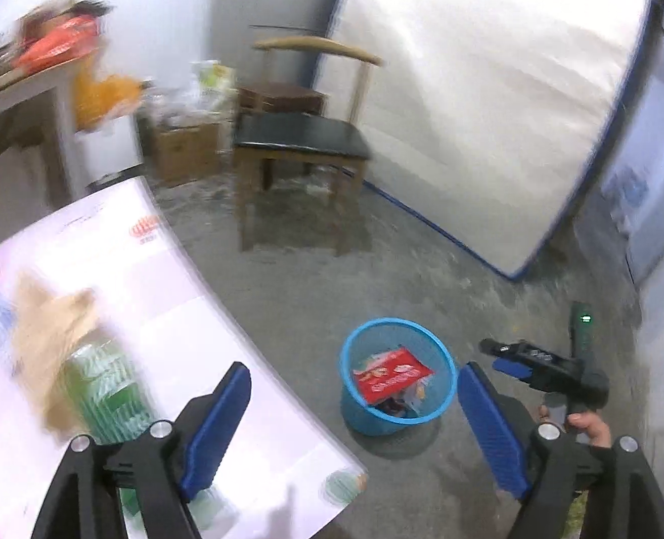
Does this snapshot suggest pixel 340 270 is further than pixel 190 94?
No

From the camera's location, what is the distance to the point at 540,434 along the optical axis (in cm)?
6.6

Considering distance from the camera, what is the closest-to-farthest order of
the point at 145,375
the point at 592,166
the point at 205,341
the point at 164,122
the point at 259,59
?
the point at 145,375 → the point at 205,341 → the point at 592,166 → the point at 164,122 → the point at 259,59

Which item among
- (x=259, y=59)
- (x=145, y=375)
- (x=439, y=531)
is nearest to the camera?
(x=145, y=375)

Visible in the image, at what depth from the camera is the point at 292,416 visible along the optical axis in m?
0.248

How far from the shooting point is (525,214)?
106.6cm

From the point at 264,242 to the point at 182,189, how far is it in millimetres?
561

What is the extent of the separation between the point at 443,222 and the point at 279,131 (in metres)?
0.837

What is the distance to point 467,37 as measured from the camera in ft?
3.049

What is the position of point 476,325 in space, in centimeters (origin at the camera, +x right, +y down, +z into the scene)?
(51.4, 19.7, 101.2)

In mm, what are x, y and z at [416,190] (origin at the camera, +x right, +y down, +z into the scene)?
(389, -370, 1384)

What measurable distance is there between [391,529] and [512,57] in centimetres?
157.2

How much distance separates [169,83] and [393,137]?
4.865ft

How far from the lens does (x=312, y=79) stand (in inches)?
61.88

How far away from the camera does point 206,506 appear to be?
173 mm

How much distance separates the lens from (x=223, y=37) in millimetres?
1382

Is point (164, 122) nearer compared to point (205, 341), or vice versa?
point (205, 341)

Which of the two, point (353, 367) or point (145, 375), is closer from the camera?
point (145, 375)

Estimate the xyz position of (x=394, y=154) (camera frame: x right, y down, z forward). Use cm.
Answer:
(29.1, -54.7, 139.0)

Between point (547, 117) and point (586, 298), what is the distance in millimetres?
1076

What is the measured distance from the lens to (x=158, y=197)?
123.7 centimetres

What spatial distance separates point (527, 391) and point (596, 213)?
127.42 inches

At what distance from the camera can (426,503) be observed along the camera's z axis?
566mm
